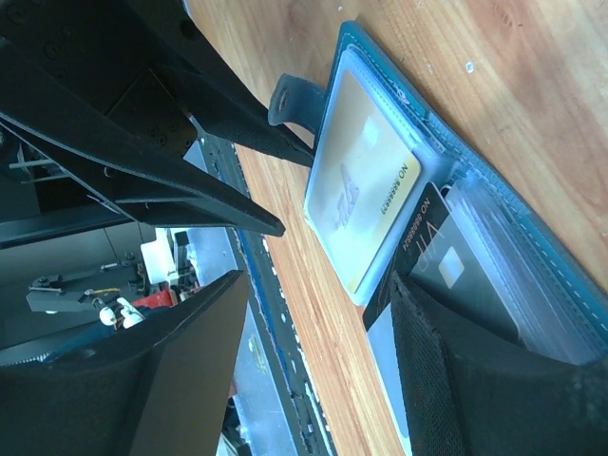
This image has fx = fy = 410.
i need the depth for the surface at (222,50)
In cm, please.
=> 33.1
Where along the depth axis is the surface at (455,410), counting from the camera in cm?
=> 6.8
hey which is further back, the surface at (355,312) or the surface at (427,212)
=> surface at (355,312)
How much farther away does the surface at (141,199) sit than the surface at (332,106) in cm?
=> 2.7
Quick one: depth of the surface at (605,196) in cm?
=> 8.6
